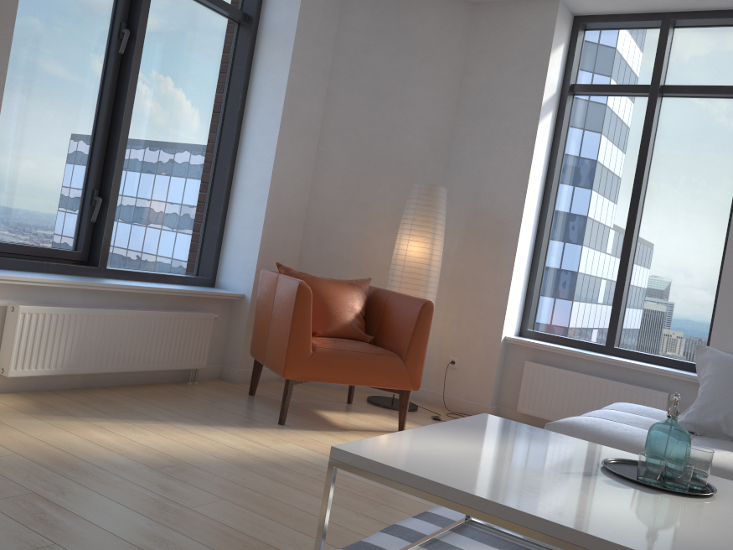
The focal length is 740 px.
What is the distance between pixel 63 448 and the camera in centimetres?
299

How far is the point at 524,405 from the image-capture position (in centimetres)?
518

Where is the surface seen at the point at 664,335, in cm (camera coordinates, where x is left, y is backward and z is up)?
(-204, -515, -41)

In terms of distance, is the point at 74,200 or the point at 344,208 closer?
the point at 74,200

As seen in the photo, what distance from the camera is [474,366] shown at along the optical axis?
17.6ft

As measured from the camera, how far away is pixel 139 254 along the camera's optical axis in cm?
471

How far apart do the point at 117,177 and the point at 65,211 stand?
1.17 feet

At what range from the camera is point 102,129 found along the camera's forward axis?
427 centimetres

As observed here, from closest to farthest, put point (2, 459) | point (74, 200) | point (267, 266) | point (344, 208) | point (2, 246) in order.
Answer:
point (2, 459) → point (2, 246) → point (74, 200) → point (267, 266) → point (344, 208)

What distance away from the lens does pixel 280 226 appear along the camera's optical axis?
202 inches

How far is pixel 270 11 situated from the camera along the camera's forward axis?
5.08 metres

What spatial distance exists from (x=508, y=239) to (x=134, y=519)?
3535 mm

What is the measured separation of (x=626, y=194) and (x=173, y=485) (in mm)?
3880

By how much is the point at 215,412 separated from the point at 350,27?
295 cm

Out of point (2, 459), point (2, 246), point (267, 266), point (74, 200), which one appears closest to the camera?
point (2, 459)

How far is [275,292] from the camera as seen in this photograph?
14.3 feet

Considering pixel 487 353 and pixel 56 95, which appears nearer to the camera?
pixel 56 95

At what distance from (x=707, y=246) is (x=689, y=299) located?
37 cm

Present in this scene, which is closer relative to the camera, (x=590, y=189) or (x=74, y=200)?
(x=74, y=200)

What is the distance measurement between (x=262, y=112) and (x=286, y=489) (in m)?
2.88

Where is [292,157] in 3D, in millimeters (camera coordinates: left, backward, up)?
(512, -5129, 816)

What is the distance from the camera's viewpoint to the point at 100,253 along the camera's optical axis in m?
4.30

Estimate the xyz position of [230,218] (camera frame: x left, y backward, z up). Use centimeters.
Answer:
(94, -513, 39)
